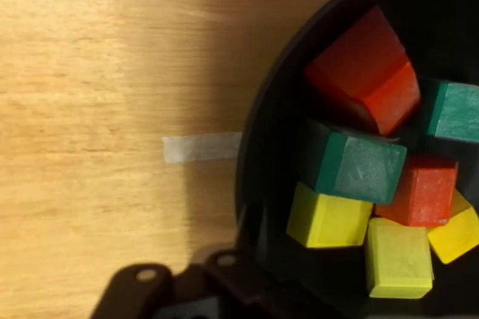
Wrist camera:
Which direction must the red block @ 418,208 be moved, horizontally, to be centred in the photograph?
=> left
Is the green block @ 348,161 too wide to go between the gripper's fingers at their full opening of 10 millimetres? Return a boolean.
=> true
What camera-frame translation would place the red block @ 418,208 exactly where the green block @ 348,161 is (left/right, up/down, forward/back)? In mm, please. Use signs: + is right and up and forward.
=> -33, +21, -17
